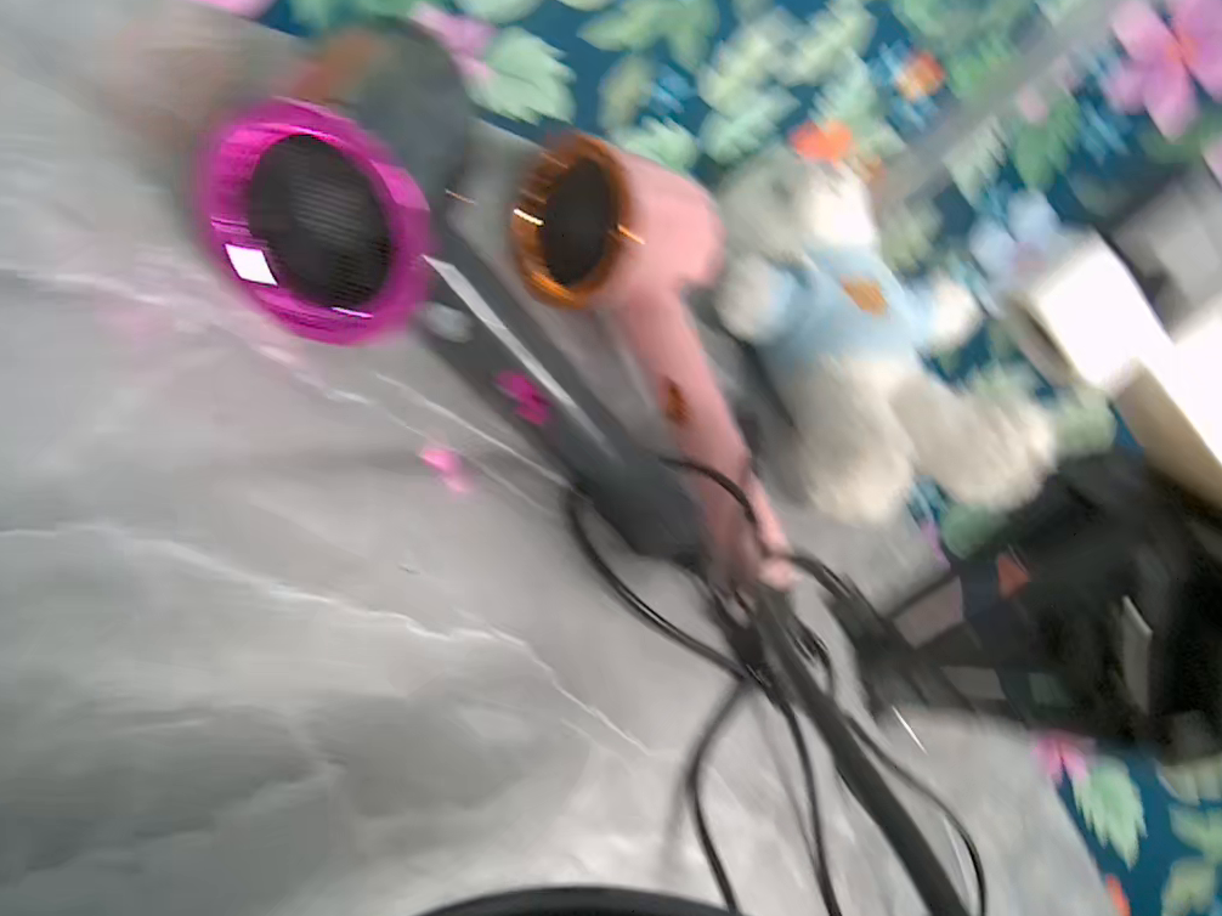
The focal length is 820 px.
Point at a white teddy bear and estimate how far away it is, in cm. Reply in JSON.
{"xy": [813, 301], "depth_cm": 57.1}
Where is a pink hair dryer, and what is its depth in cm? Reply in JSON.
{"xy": [610, 225], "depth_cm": 40.0}
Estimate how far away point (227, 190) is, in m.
0.26
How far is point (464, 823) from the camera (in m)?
0.26
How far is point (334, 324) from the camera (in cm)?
29.0
